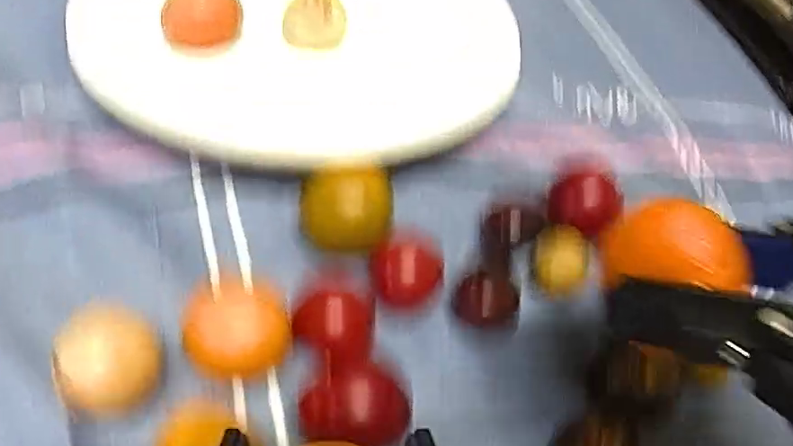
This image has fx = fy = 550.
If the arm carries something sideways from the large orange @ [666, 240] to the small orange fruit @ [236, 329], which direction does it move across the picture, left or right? Left.
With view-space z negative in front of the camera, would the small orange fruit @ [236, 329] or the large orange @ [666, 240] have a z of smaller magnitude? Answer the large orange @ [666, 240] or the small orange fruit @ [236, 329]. The large orange.
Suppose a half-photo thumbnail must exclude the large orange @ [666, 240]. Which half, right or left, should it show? Left.
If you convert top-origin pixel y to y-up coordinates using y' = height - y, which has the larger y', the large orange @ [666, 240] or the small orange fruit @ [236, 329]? The large orange.
